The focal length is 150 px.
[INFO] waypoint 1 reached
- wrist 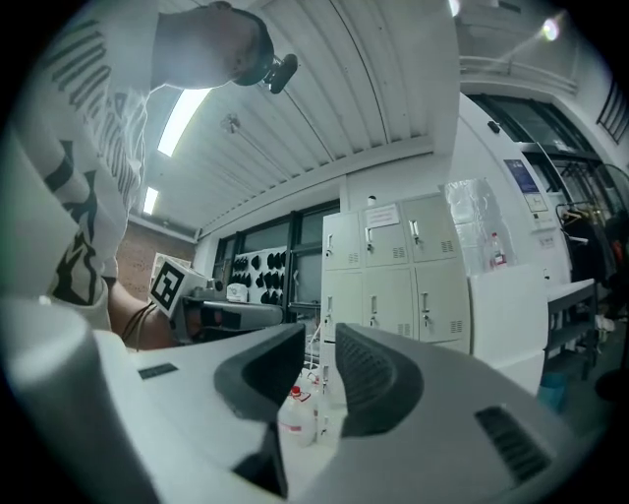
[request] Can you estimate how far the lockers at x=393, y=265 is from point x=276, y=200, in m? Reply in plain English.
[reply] Estimated: 2.07 metres.
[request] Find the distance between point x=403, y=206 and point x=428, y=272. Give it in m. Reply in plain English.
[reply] Just about 0.45 metres.
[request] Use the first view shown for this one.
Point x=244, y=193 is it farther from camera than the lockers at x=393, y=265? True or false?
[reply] true
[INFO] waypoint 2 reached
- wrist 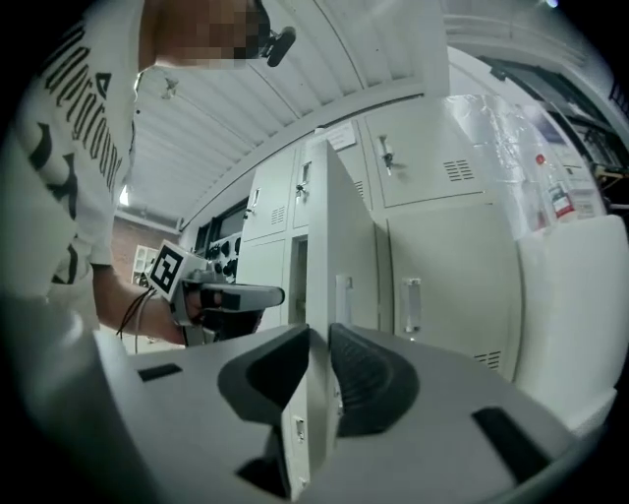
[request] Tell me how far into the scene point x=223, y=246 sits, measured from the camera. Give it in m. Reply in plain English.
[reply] Estimated at 2.29 metres.
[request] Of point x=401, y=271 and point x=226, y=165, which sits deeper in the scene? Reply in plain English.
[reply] Looks like point x=226, y=165.
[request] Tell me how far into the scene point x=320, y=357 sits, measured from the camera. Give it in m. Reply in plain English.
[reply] The camera is 0.10 metres from point x=320, y=357.
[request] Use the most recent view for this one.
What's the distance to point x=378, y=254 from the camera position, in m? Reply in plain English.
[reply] Around 0.33 metres.
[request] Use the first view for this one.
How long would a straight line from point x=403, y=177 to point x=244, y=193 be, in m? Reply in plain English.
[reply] My estimate is 2.53 metres.
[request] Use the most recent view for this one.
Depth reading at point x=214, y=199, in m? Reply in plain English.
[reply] Close to 2.29 metres.
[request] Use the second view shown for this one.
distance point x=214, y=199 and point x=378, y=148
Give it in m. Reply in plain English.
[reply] Roughly 2.89 metres in a straight line.
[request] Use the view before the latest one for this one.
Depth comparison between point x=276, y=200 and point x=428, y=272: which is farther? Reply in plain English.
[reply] Looks like point x=276, y=200.
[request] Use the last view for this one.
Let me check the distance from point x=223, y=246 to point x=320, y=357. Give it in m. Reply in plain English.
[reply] They're about 2.74 metres apart.
